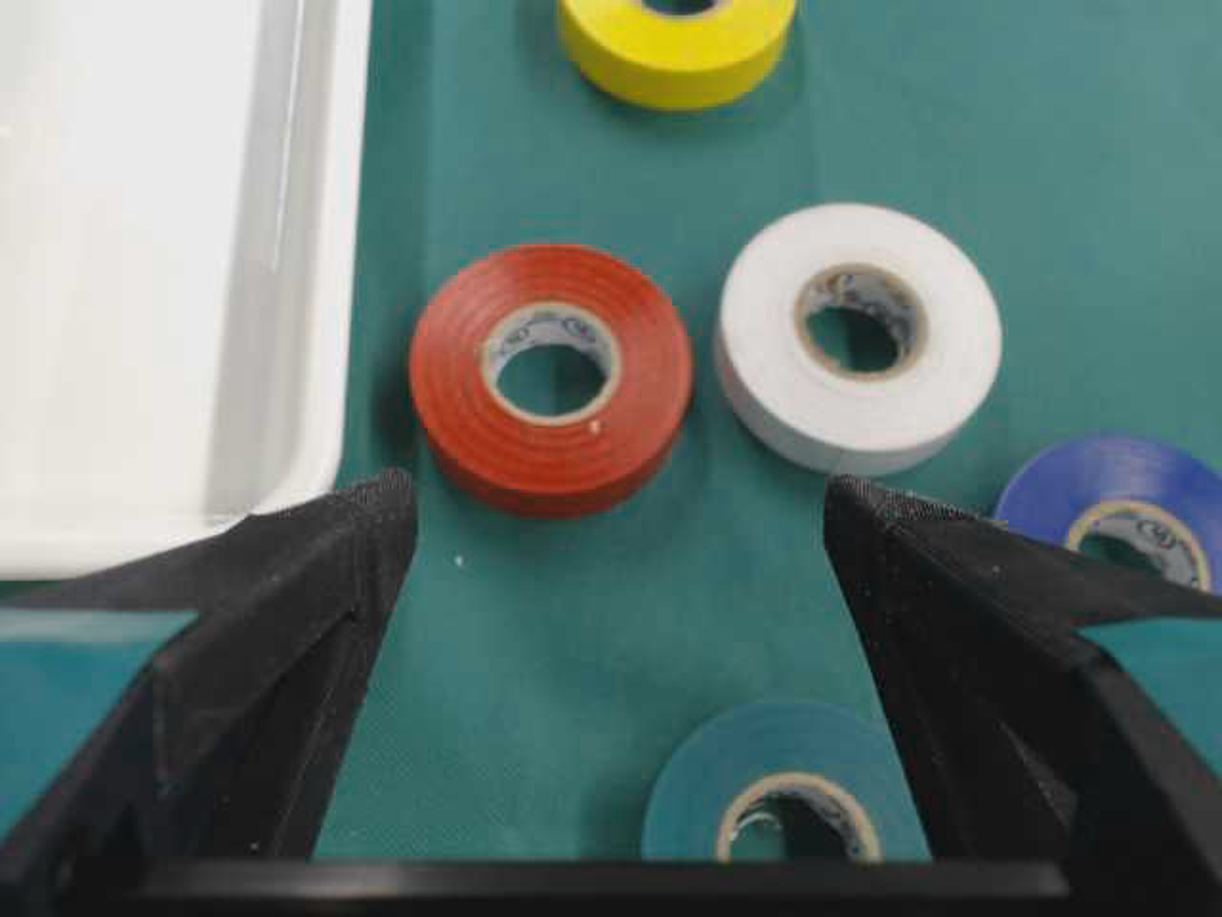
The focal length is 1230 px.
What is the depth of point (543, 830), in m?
0.294
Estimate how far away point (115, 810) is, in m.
0.091
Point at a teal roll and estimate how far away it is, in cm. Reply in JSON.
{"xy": [697, 784], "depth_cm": 28.9}
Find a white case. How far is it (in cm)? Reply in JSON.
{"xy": [155, 287], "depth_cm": 34.4}
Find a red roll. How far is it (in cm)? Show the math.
Pixel: (461, 409)
Opposite edges: (411, 382), (692, 382)
Size in the image = 692 - 411 = 281 px
Actual size ≈ 7.4 cm
Distance from the camera = focal length * actual size / size in the image = 1230 * 7.4 / 281 = 32.4 cm
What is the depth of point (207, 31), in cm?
38.3
